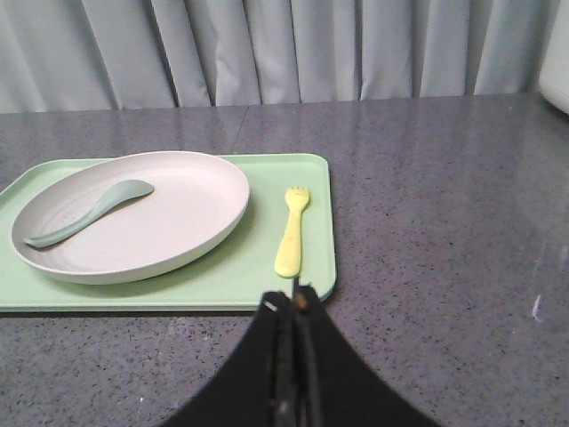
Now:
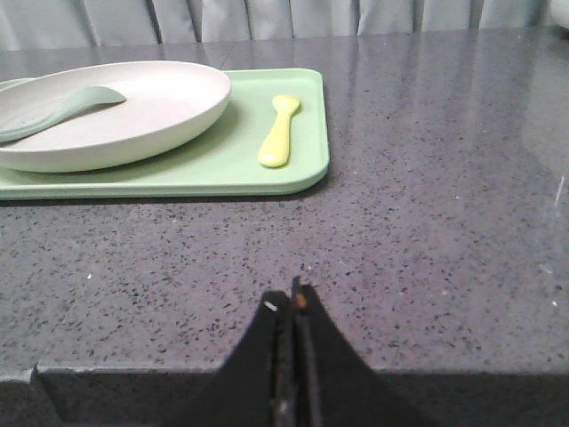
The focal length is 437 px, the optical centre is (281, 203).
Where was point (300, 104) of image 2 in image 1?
[310, 198]
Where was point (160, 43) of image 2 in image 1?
[177, 106]
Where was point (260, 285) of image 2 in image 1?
hidden
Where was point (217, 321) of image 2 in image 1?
out of view
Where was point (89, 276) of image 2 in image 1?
[141, 399]
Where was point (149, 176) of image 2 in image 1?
[181, 286]
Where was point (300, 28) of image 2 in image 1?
[306, 91]
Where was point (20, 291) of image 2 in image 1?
[86, 414]
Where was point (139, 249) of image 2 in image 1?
[178, 370]
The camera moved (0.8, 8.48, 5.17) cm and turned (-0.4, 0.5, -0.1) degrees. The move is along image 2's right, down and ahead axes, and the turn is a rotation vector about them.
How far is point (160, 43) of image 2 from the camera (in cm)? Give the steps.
Same point in image 1: (177, 106)
Lens distortion: small
Without the rotation = (177, 106) rotated by (0.4, -0.5, 0.1) degrees = (173, 102)
Disparity in y = 102 - 43 = 59 px
Pixels from centre = 102 - 203 = -101 px
Depth = (focal length * move down - pixels from centre * move ahead) / disparity = (437 * 8.48 - (-101) * 5.17) / 59 = (3705.76 - (-522.17)) / 59 = 4227.93 / 59 = 71.7 cm
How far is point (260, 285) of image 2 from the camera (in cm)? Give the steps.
Same point in image 1: hidden, so can't triangulate
Depth by eye ~ 21.6 cm
